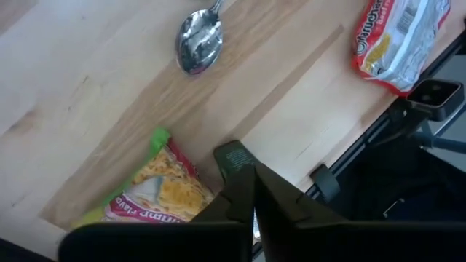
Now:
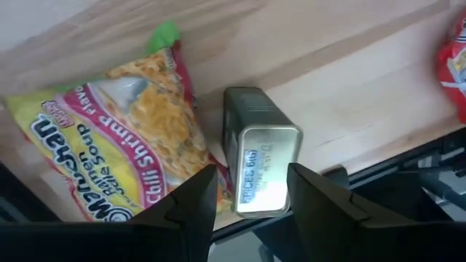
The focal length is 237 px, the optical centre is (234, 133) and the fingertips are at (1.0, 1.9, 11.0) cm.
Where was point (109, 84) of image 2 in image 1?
[138, 189]
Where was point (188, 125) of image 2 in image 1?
[199, 192]
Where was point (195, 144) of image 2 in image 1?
[208, 202]
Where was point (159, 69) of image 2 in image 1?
[166, 165]
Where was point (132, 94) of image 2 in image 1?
[156, 189]
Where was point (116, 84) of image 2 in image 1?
[142, 187]
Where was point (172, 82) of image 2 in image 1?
[178, 169]
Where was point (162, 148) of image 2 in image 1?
[189, 215]
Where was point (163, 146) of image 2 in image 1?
[189, 214]
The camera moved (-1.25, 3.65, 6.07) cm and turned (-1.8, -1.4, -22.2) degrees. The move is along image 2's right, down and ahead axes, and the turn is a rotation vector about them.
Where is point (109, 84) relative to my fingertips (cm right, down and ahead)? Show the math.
Match in image 1: (138, 189)
Lens distortion: small
With the camera's turn undone = (138, 189) rotated by (1.8, 1.4, 22.2) degrees = (133, 142)
Shift in y = 142 - 84 = 58 px
Pixels from centre = 142 - 133 = 9 px
Depth = (focal length × move down - pixels from centre × move ahead) / shift = (237 × 3.65 - 9 × 6.07) / 58 = (865.05 - 54.63) / 58 = 810.42 / 58 = 14.0 cm
Right of the camera = (x - centre x) × depth / focal length = (109 - 234) × 14.0 / 237 = -7.4 cm
Down from the camera = (y - centre y) × depth / focal length = (84 - 133) × 14.0 / 237 = -2.9 cm
Offset = (right, down, depth) - fingertips = (-7.4, -2.9, 14.0) - (1.0, 1.9, 11.0) = (-8.4, -4.8, 3.0) cm
Between the fingers? no
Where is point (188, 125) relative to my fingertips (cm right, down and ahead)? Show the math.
Match in image 1: (199, 192)
Lens distortion: small
With the camera's turn undone = (199, 192) rotated by (1.8, 1.4, 22.2) degrees = (187, 168)
Shift in y = 168 - 125 = 43 px
Pixels from centre = 168 - 133 = 35 px
Depth = (focal length × move down - pixels from centre × move ahead) / shift = (237 × 3.65 - 35 × 6.07) / 43 = (865.05 - 212.45) / 43 = 652.6 / 43 = 15.2 cm
Right of the camera = (x - centre x) × depth / focal length = (188 - 234) × 15.2 / 237 = -3.0 cm
Down from the camera = (y - centre y) × depth / focal length = (125 - 133) × 15.2 / 237 = -0.5 cm
Offset = (right, down, depth) - fingertips = (-3.0, -0.5, 15.2) - (1.0, 1.9, 11.0) = (-4.0, -2.4, 4.2) cm
Between the fingers? no
